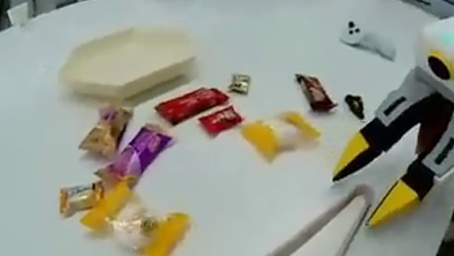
If this photo were rotated a quarter turn anticlockwise, which part would the tray at <119, 65> end up in, top or bottom?
a: top b: bottom
=> b
If I poke the tray at <119, 65> on its left side, will it slide toward the centre of the photo?
a: yes b: no
=> a
Would moving the yellow packet at <278, 134> a bit to the left, as the camera sees it, bring it sideways closer to the dark red wrapper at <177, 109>?
a: no b: yes
=> b
If the robot finishes with the dark red wrapper and moves on to the yellow packet at <278, 134>, is its sideways motion in the image to the left or right?
a: left b: right
=> b
